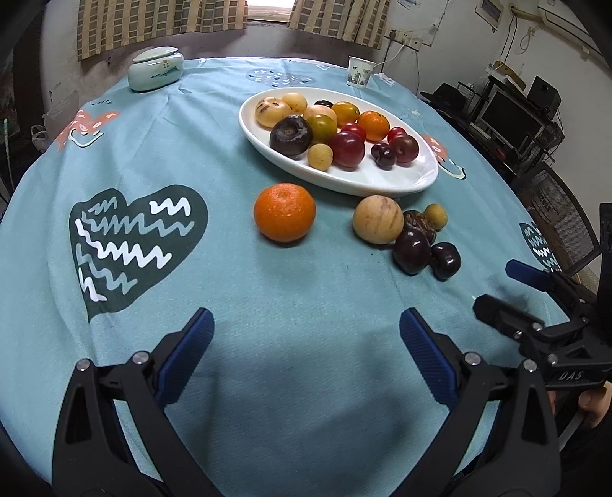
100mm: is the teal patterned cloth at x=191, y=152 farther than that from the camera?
yes

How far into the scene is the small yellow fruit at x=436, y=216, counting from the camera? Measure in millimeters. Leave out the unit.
214

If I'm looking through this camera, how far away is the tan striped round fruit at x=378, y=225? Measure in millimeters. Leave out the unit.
172

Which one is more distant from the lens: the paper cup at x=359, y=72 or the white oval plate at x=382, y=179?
paper cup

